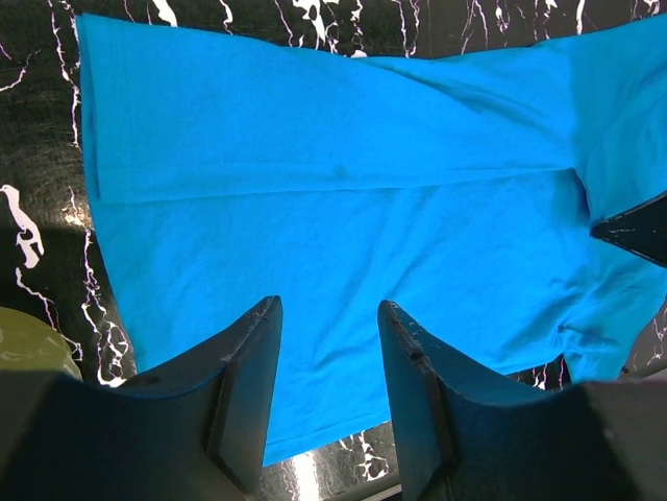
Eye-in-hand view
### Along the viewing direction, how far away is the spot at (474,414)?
About 0.053 m

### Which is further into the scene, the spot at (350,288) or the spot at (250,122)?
The spot at (350,288)

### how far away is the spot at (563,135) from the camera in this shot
About 0.380 m

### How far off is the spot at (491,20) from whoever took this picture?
About 0.333 m

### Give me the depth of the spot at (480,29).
About 0.332 m

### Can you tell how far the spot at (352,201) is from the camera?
About 0.324 m

